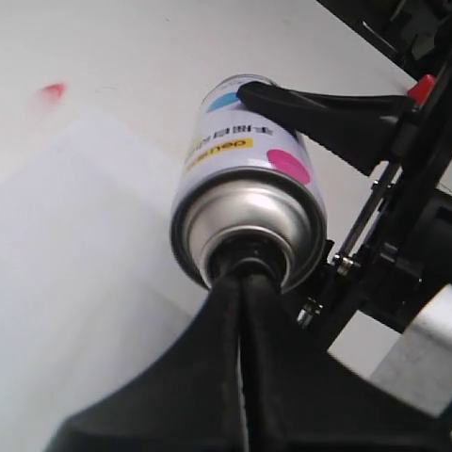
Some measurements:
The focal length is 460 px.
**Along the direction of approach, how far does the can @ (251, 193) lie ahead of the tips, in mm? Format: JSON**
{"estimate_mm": 35}

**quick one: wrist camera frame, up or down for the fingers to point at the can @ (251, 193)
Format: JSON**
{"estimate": "up"}

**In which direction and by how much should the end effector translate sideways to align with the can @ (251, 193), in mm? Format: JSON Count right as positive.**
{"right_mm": 3}

